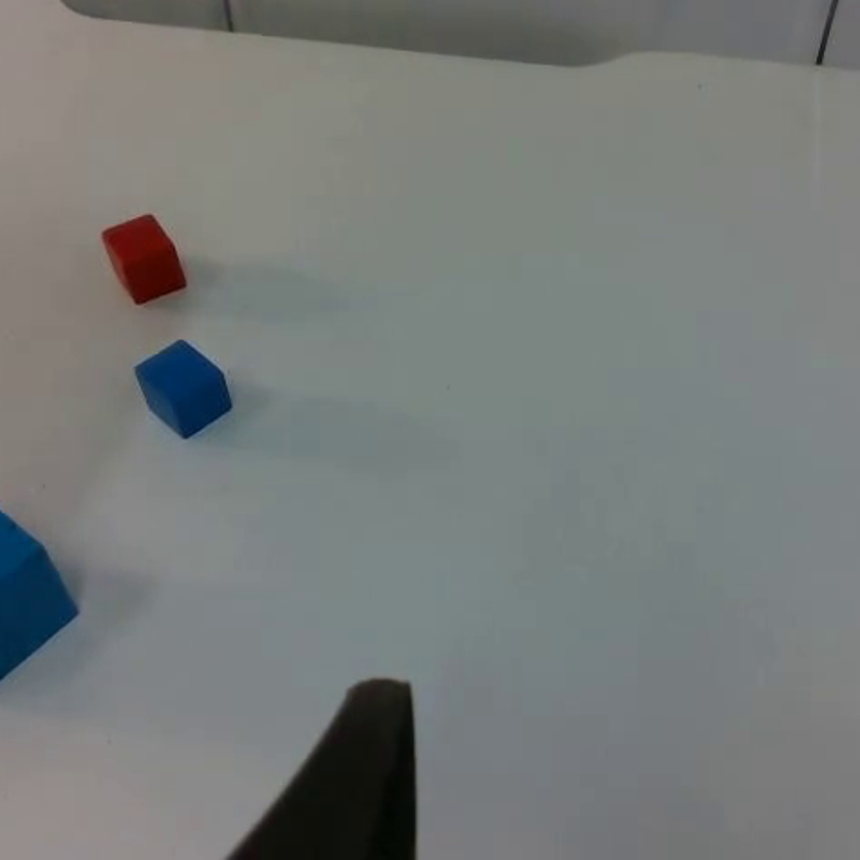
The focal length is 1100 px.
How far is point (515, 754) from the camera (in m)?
0.41
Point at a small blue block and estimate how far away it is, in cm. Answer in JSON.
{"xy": [181, 382], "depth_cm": 49.9}
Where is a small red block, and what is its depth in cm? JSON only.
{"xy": [141, 250], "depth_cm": 55.7}
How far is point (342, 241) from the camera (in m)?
0.61
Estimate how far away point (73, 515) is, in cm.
48.5
